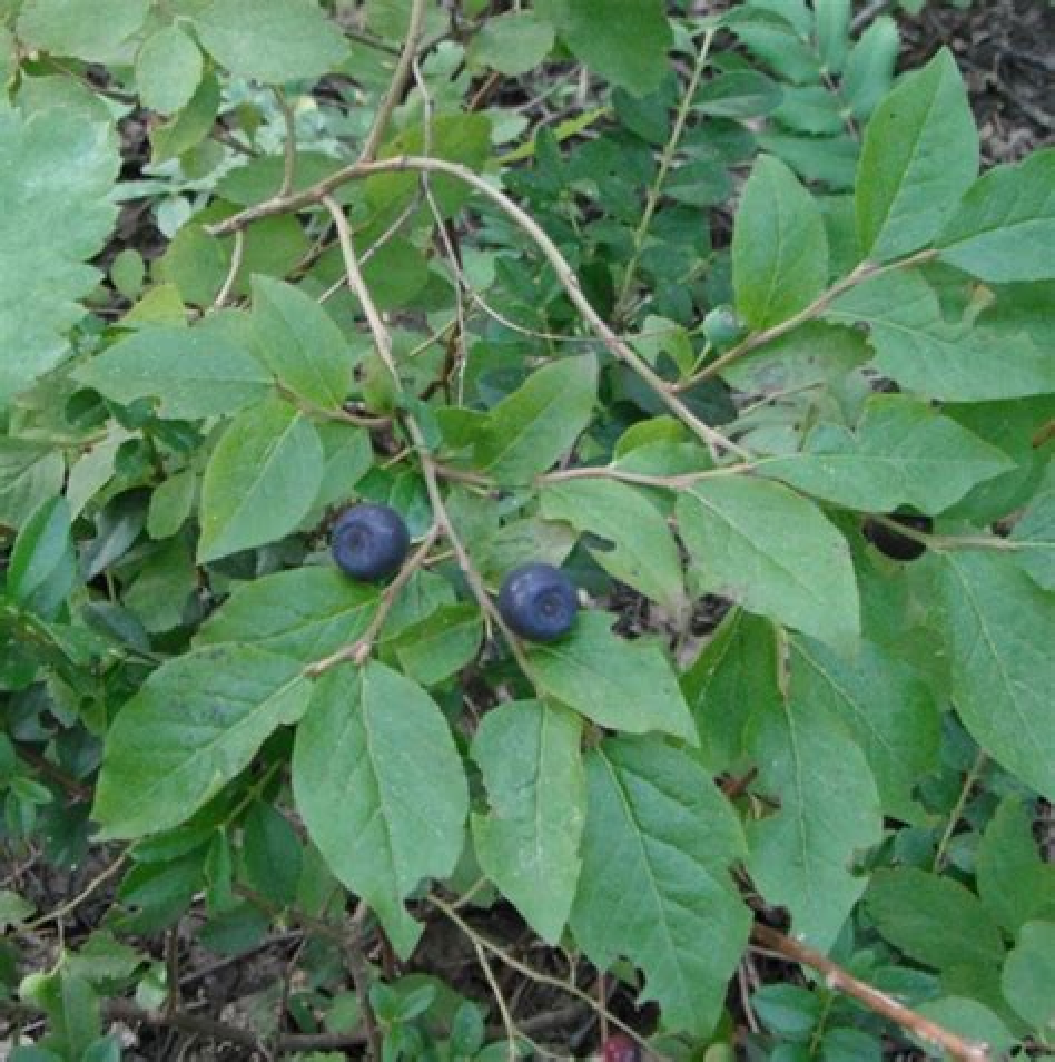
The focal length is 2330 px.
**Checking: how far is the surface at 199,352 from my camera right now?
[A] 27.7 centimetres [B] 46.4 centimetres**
A

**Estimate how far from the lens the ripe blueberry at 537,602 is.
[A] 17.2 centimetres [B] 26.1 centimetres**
B

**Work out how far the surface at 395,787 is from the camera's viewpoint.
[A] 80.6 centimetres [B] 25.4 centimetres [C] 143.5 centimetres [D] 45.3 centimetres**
B

